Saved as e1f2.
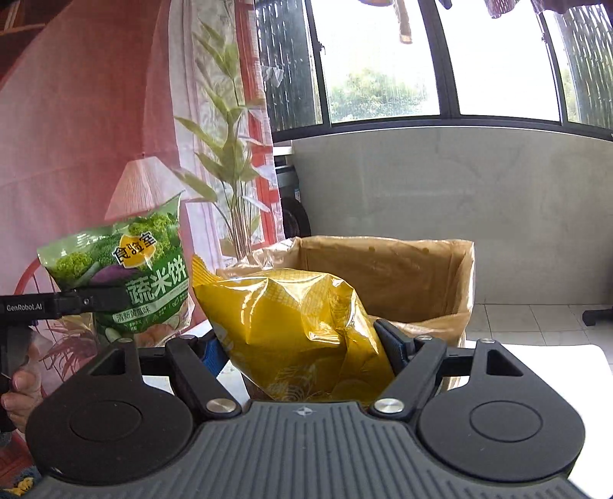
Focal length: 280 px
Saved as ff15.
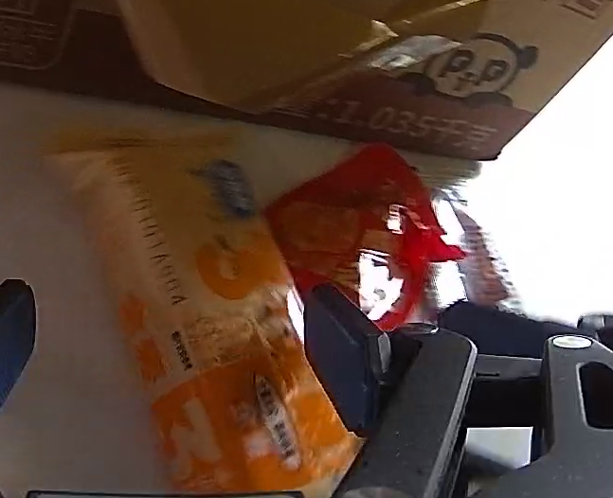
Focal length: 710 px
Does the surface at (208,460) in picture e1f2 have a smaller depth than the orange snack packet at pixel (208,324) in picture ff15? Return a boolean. true
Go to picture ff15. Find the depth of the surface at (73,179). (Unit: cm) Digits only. 18.8
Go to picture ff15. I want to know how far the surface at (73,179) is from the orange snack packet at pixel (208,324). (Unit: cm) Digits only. 5.8
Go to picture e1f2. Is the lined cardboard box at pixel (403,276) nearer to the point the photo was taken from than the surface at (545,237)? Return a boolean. true
